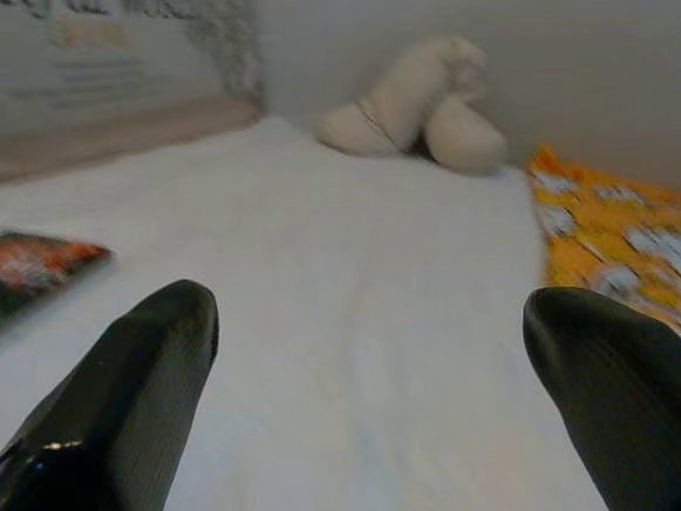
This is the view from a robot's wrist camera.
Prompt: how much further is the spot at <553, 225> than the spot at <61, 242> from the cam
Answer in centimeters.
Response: I'd say 31.7 centimeters.

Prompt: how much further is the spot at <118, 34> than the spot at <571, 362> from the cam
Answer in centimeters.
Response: I'd say 86.1 centimeters.

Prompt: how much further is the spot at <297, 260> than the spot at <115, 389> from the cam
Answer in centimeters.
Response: I'd say 56.7 centimeters.

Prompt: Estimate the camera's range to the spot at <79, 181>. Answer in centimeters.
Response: That's 81.4 centimeters.

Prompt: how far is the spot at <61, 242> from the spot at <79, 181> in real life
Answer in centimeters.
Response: 31.1 centimeters

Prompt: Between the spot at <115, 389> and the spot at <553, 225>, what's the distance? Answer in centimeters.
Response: approx 91.3 centimeters

